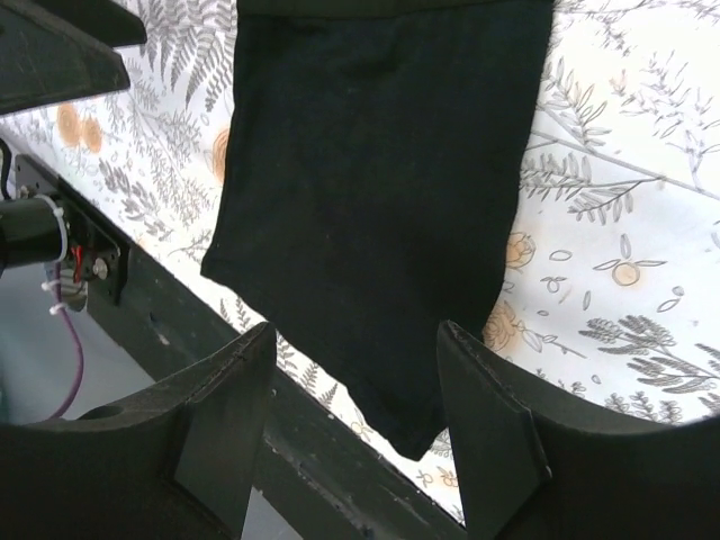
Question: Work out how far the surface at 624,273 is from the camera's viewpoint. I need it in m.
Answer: about 0.177 m

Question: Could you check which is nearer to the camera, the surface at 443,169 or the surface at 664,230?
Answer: the surface at 664,230

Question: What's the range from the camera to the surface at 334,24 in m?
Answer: about 0.217 m

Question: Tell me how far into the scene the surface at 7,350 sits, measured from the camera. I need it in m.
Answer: about 0.636 m

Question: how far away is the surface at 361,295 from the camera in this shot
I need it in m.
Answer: about 0.250 m

